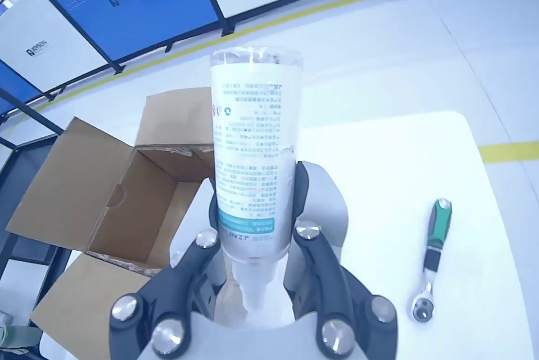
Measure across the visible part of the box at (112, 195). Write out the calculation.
Real span: about 44.1 cm
Edge pixels: (47, 333), (161, 93)
Apparent span = sqrt((161 - 47)^2 + (333 - 93)^2) = 266 px
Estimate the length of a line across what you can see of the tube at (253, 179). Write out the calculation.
Real span: about 3.5 cm
Edge pixels: (216, 179), (293, 179)
Apparent span = 293 - 216 = 77 px
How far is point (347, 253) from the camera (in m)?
0.396
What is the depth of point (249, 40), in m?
2.066
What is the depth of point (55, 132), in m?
0.772
